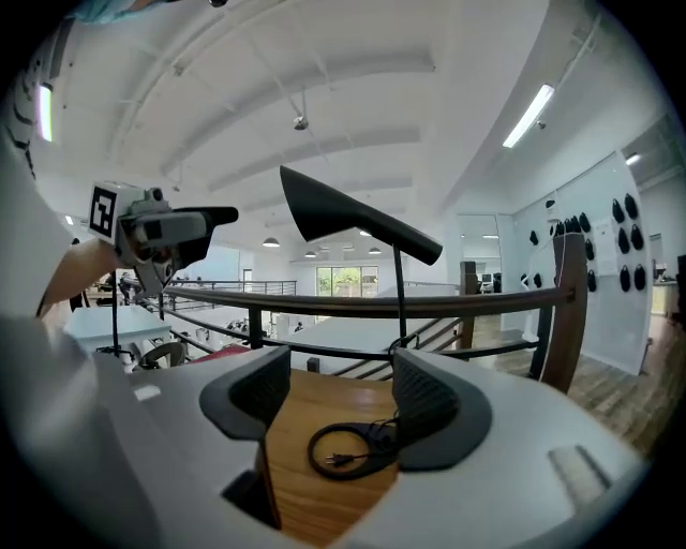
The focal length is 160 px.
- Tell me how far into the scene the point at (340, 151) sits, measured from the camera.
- About 3.15m.
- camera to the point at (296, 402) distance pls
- About 0.42m.
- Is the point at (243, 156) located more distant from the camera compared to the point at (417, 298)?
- Yep.
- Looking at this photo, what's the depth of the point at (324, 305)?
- About 0.67m.
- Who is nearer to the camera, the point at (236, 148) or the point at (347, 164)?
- The point at (236, 148).
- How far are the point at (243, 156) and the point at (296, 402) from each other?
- About 4.55m.
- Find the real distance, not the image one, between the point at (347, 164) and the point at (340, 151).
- About 0.49m.
